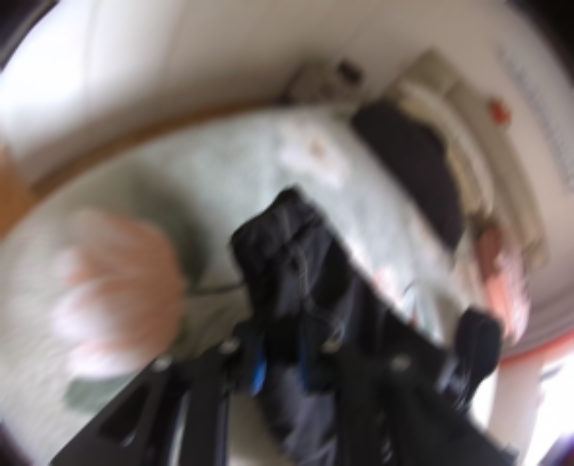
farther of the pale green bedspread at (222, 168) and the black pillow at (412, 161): The black pillow
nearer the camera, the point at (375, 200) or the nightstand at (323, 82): The point at (375, 200)
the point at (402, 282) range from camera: 14.1 inches
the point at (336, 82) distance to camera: 47.0 inches
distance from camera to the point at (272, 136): 13.4 inches
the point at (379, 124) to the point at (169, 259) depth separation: 13.3 inches
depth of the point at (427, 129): 25.1 inches
